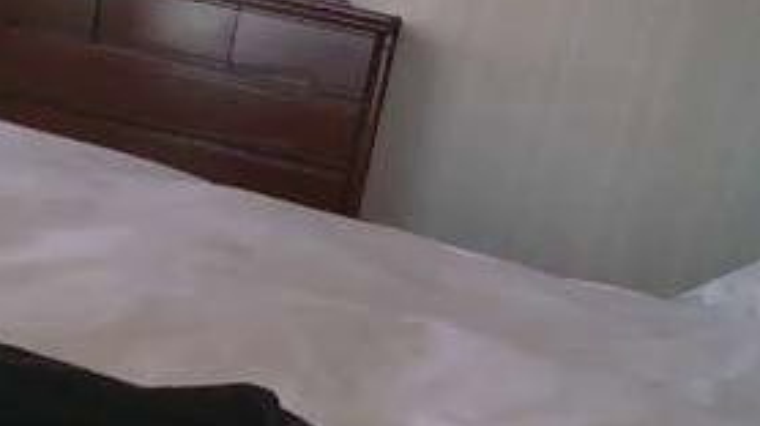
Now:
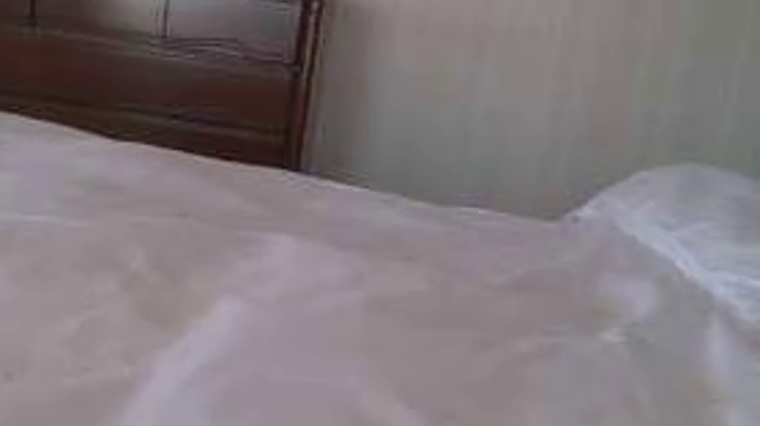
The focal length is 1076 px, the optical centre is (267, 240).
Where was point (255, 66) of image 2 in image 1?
[322, 99]
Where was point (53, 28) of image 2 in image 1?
[115, 46]
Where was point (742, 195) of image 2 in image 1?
out of view
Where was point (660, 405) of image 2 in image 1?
out of view
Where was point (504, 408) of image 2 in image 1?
out of view
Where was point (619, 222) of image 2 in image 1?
out of view
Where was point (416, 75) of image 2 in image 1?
[482, 117]
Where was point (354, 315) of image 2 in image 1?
out of view
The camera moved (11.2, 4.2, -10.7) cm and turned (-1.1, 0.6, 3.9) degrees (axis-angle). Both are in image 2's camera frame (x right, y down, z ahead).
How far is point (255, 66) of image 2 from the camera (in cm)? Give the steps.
Match in image 1: (322, 99)
Lens distortion: small
Corrected for the turn = (322, 99) rotated by (1.1, -0.6, -3.9) degrees = (300, 75)
Parallax in x = 300 - 255 = 45 px
Pixels from centre = 300 - 267 = 33 px
Depth = (focal length * move right - pixels from centre * move ahead) / parallax = (1076 * 11.2 - 33 * (-10.7)) / 45 = (12051.2 - (-353.1)) / 45 = 12404.3 / 45 = 275.7 cm
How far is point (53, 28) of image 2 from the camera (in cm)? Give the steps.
Match in image 1: (115, 46)
Lens distortion: small
Corrected for the turn = (115, 46) rotated by (1.1, -0.6, -3.9) degrees = (89, 36)
Parallax in x = 89 - 53 = 36 px
Pixels from centre = 89 - 267 = -178 px
Depth = (focal length * move right - pixels from centre * move ahead) / parallax = (1076 * 11.2 - (-178) * (-10.7)) / 36 = (12051.2 - 1904.6) / 36 = 10146.6 / 36 = 281.9 cm
